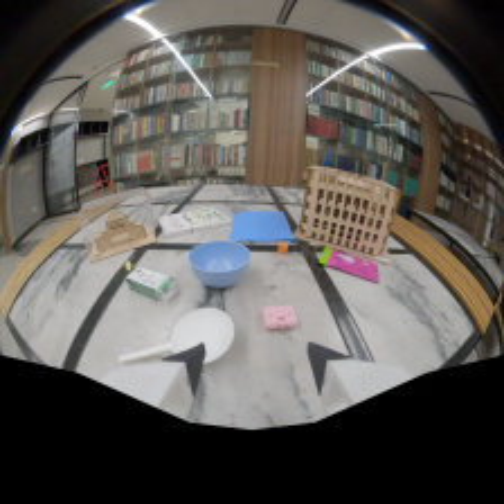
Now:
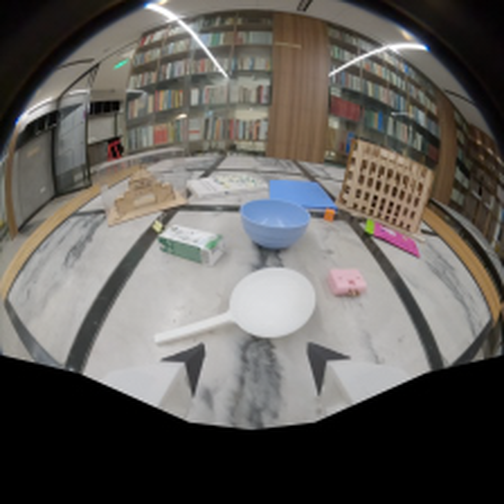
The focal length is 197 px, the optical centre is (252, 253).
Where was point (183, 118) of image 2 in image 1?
[165, 143]
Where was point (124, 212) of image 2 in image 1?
[104, 249]
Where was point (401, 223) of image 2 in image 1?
[363, 248]
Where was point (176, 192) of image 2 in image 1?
[147, 230]
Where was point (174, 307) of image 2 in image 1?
[134, 336]
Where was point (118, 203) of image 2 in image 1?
[98, 241]
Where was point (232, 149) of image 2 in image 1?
[213, 175]
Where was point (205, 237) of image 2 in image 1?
[160, 280]
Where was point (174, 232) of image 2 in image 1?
[138, 275]
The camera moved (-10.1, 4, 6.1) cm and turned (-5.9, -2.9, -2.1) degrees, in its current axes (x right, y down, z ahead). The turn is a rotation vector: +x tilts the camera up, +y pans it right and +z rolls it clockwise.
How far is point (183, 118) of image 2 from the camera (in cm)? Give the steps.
Same point in image 1: (165, 143)
Lens distortion: too large to triangulate
Depth ≈ 176.5 cm
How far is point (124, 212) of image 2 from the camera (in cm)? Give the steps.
Same point in image 1: (104, 249)
Lens distortion: too large to triangulate
Depth ≈ 51.7 cm
